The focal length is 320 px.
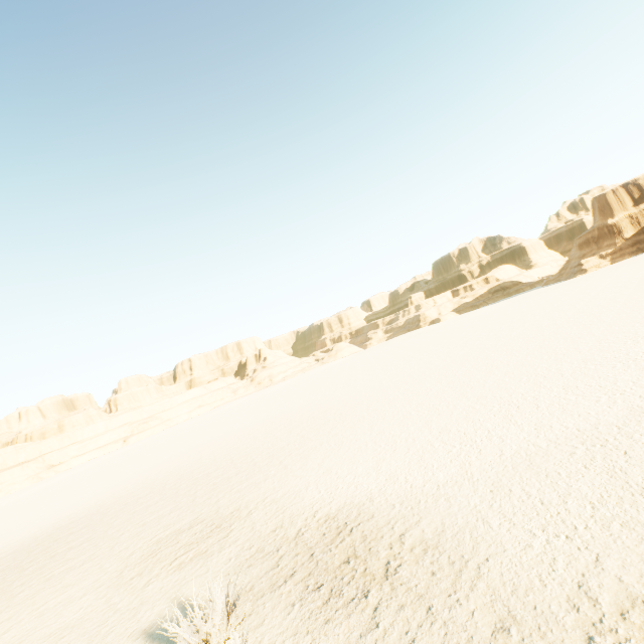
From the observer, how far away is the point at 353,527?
29.5ft

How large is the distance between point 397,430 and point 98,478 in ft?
140

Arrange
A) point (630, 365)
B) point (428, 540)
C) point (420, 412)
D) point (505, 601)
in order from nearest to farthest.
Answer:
point (505, 601) < point (428, 540) < point (630, 365) < point (420, 412)

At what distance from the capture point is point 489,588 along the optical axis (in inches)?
222

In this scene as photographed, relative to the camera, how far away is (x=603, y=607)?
4.68 m

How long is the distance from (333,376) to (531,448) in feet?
155

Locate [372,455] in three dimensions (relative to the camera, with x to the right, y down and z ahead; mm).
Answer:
(2169, 5690, 13742)

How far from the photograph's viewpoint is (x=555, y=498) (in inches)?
283

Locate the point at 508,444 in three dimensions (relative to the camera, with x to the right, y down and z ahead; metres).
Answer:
(5.99, 3.92, 10.34)

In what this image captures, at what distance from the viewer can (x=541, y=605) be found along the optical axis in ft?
16.5

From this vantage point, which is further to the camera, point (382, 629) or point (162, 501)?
point (162, 501)

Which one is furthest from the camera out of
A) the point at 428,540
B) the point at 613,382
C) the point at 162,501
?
the point at 162,501

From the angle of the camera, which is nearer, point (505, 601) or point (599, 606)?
point (599, 606)

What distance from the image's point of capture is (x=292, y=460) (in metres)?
17.3

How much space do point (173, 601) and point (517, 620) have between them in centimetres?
857

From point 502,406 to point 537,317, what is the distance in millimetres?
26676

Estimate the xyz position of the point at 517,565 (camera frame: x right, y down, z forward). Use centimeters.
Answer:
(358, 445, 589)

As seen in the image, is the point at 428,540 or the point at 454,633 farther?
the point at 428,540

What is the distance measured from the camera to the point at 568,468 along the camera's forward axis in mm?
8047

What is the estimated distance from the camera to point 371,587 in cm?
666

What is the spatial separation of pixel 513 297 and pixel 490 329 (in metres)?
47.4

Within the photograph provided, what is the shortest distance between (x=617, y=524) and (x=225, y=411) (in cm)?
7389

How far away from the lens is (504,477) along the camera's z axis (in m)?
8.66
